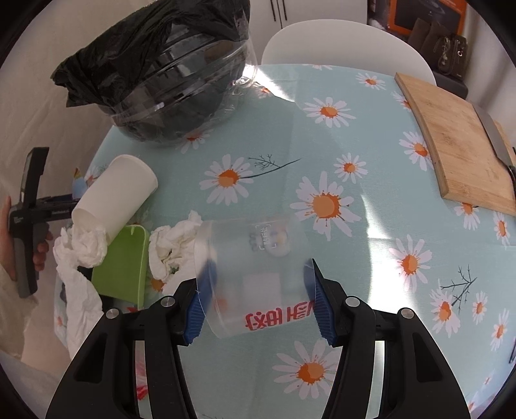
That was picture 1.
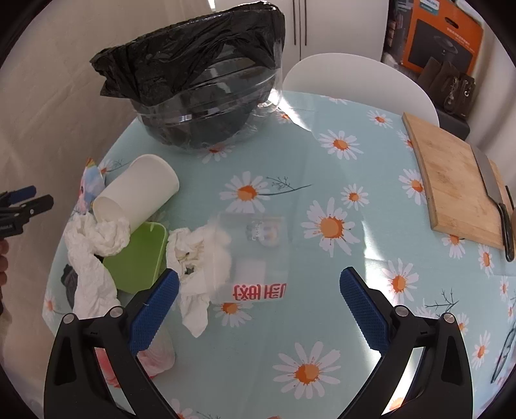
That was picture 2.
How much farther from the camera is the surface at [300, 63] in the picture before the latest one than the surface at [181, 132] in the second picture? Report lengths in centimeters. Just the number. 10.4
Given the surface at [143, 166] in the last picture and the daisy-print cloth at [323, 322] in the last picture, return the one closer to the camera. daisy-print cloth at [323, 322] in the last picture
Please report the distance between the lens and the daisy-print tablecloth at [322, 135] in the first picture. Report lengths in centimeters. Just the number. 21.0
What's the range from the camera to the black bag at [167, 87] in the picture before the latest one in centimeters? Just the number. 15.1
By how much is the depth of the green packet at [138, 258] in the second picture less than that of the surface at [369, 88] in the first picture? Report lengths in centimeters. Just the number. 4.0
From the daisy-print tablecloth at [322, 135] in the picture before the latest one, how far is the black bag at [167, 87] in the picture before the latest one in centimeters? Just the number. 17.8
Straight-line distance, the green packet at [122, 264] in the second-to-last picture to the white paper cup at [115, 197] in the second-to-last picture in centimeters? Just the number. 7.8
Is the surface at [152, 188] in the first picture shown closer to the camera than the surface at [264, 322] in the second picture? no
